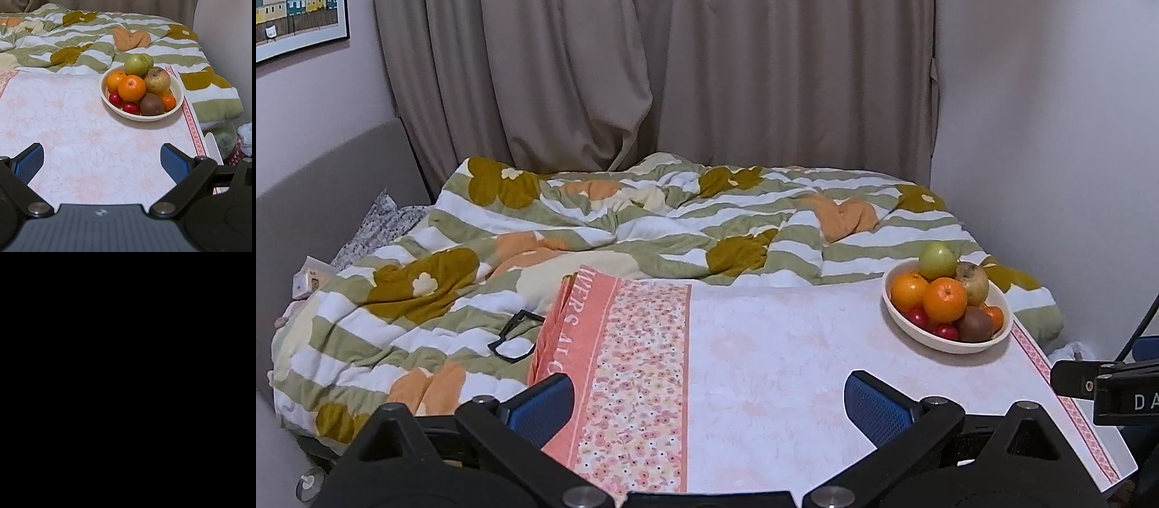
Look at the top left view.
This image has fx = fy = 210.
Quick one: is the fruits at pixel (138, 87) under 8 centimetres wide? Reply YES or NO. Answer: YES
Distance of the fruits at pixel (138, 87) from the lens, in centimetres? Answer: about 44 centimetres
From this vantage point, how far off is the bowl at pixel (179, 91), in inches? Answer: about 19 inches
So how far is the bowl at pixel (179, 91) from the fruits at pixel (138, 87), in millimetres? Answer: about 126 millimetres
